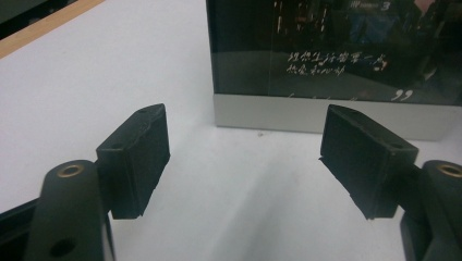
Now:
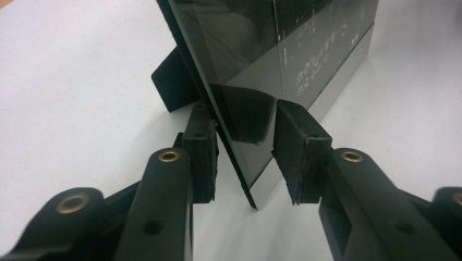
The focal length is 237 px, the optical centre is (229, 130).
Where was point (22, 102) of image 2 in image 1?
[104, 87]
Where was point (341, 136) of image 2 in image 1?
hidden
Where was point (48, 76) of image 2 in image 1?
[125, 68]
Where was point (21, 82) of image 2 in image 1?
[103, 70]
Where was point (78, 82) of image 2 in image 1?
[151, 74]
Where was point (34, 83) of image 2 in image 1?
[114, 72]
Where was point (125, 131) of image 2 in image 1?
[192, 119]
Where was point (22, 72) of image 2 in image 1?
[104, 63]
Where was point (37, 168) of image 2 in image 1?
hidden
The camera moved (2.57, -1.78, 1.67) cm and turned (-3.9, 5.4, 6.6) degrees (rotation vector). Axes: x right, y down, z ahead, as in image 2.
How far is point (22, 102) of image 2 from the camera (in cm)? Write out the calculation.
In image 1: (104, 87)
Lens distortion: small
With the camera's turn undone = (104, 87) rotated by (3.9, -5.4, -6.6) degrees = (66, 84)
Parallax in x = 66 - 22 = 44 px
Pixels from centre = 66 - 229 = -163 px
Depth = (focal length * move right - pixels from centre * move ahead) / parallax = (237 * 2.57 - (-163) * 1.67) / 44 = (609.09 - (-272.21)) / 44 = 881.3 / 44 = 20.0 cm
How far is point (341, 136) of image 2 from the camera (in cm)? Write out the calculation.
In image 1: hidden, so can't triangulate
Depth by eye: about 16.0 cm
